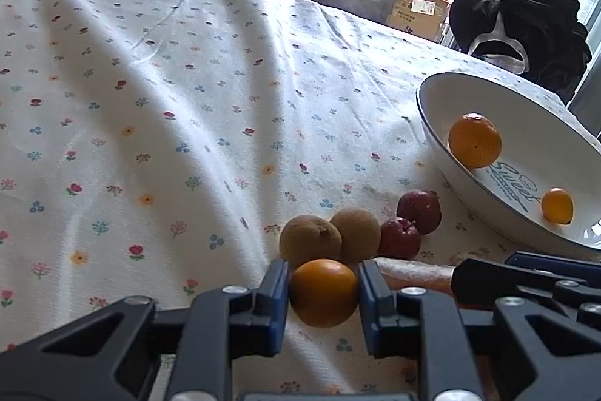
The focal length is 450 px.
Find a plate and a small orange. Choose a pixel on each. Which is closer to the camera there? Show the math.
Plate: at (532, 148), depth ≈ 37.5 cm
Small orange: at (324, 292), depth ≈ 13.0 cm
Comparison: 13.0 < 37.5
Closer: small orange
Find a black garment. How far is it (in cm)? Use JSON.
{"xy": [520, 33], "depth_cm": 115.7}
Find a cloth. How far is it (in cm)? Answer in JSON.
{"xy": [89, 124], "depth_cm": 22.9}
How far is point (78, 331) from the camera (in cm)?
7.5
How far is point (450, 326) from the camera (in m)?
0.083
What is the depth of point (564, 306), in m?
0.119
